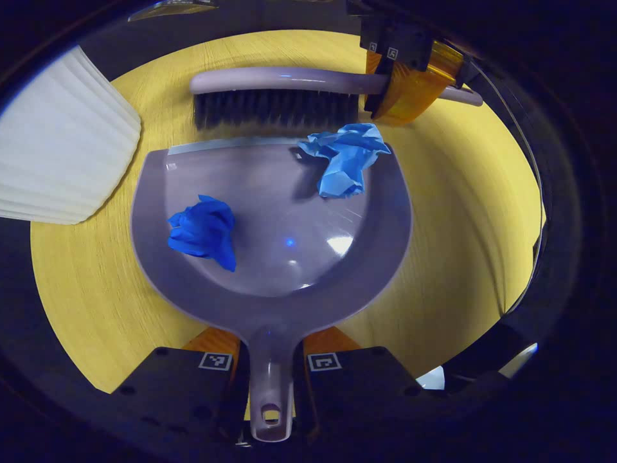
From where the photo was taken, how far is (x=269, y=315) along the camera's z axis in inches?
4.70

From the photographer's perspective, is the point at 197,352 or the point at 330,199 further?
the point at 330,199

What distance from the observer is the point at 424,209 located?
187 millimetres

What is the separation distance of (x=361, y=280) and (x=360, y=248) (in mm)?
30

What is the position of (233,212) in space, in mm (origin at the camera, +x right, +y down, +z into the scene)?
(-56, -16, 146)

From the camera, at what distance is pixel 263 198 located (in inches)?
5.98

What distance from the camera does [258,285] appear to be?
0.462 ft

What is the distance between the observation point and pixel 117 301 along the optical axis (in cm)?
12.2

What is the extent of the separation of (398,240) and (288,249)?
0.082 meters

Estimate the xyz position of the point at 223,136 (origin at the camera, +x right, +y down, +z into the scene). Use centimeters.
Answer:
(-7.7, -10.4, 16.4)

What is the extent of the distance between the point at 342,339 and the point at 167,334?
0.148 m

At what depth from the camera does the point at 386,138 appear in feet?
0.636

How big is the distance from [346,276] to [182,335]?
0.148 metres

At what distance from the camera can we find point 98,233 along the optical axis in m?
0.128

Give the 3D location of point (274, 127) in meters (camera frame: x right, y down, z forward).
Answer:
(-0.028, -0.113, 0.171)

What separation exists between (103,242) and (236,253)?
0.495ft

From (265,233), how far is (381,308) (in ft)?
0.412

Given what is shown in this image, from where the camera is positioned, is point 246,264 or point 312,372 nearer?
point 312,372

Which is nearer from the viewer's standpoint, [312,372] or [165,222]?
[312,372]

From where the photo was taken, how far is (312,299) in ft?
0.440

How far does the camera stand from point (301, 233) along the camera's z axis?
0.154 m
